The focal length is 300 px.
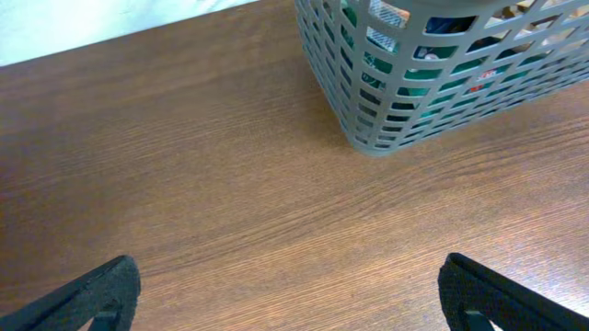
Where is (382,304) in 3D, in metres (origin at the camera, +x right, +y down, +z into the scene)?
(0.093, 0.148, 0.318)

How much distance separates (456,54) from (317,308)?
0.890 feet

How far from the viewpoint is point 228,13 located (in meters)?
0.513

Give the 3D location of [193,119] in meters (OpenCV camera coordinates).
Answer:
(-0.146, -0.068, 0.427)

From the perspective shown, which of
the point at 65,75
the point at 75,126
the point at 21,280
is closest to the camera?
the point at 21,280

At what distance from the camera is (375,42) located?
0.649 ft

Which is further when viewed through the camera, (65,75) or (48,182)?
(65,75)

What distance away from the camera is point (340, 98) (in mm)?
326

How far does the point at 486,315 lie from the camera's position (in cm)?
7.5

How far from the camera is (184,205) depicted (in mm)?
374

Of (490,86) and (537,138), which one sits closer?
(490,86)

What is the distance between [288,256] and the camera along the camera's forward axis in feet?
1.126

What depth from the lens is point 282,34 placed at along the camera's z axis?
1.596ft

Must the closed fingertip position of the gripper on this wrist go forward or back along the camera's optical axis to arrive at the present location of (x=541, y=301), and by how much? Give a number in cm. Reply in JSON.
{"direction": "back", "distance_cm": 2.9}

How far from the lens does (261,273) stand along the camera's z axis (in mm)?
337

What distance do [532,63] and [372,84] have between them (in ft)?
0.432

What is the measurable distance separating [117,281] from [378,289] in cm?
29.8

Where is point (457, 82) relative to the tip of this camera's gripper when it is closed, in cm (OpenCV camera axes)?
(12.7, -9.9, 13.5)

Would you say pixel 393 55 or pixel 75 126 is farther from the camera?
pixel 75 126

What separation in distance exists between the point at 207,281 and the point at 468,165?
0.348m

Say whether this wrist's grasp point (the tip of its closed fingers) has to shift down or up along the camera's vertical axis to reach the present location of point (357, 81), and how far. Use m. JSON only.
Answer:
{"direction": "up", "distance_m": 0.105}

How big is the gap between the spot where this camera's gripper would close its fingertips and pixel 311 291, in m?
0.254

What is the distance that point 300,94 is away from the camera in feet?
1.429

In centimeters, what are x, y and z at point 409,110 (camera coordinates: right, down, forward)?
(9.6, -4.7, 25.4)

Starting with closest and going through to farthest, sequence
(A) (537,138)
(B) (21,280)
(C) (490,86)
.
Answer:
(C) (490,86) → (B) (21,280) → (A) (537,138)

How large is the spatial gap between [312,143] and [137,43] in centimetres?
34.9

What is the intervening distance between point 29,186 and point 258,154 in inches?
12.18
